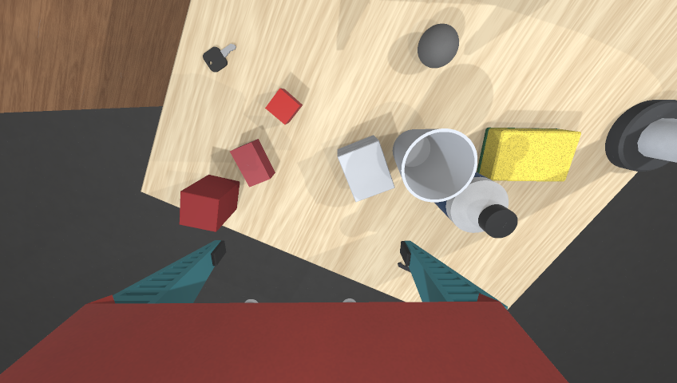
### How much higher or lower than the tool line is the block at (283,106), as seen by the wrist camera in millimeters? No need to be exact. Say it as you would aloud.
Up: eighty millimetres

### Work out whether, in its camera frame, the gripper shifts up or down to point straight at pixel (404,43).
Up

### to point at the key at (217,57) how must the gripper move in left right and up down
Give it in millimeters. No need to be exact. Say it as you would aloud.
Left: one hundred twenty-one millimetres / up: one hundred thirty-four millimetres

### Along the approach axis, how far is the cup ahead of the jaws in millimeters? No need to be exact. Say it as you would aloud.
One hundred seventy-one millimetres

